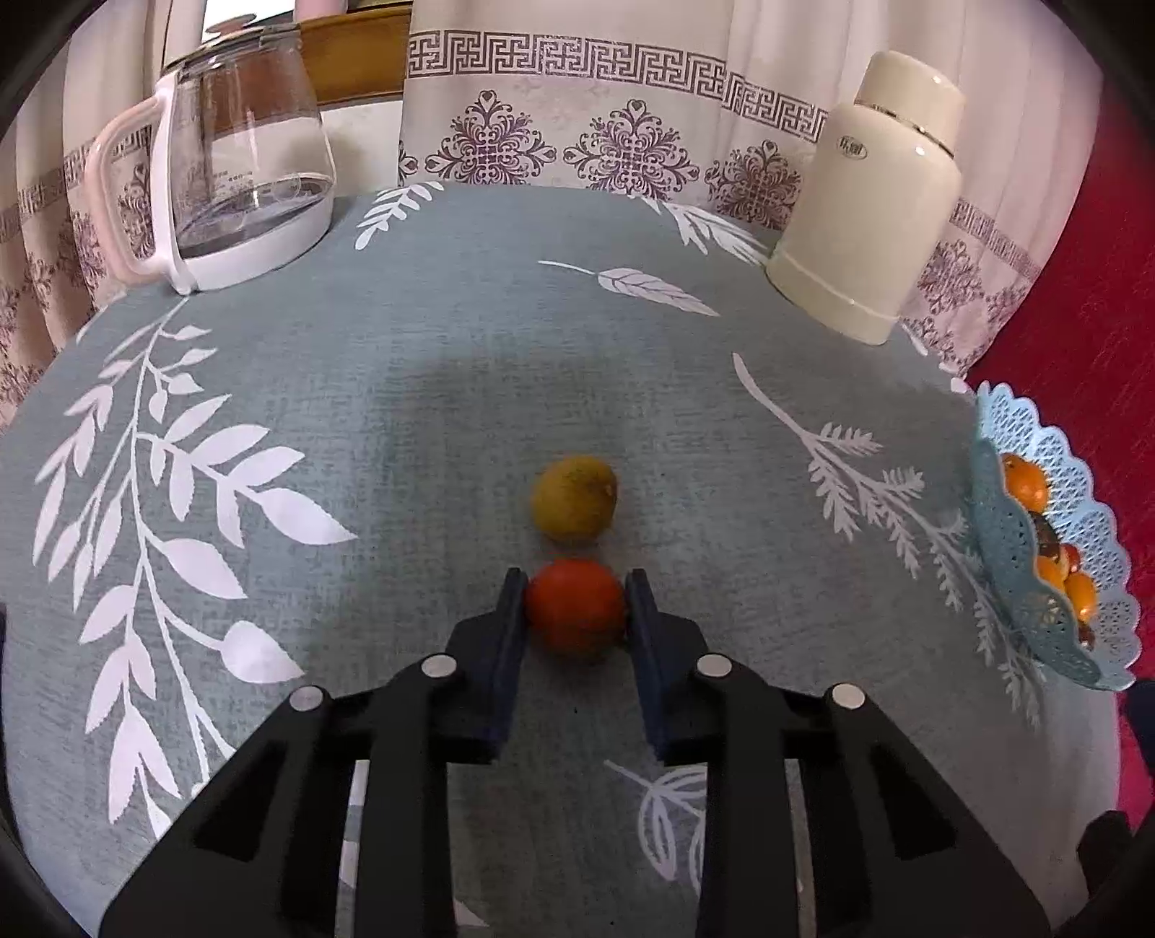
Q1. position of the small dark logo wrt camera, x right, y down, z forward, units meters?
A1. (0.198, -0.231, 0.204)

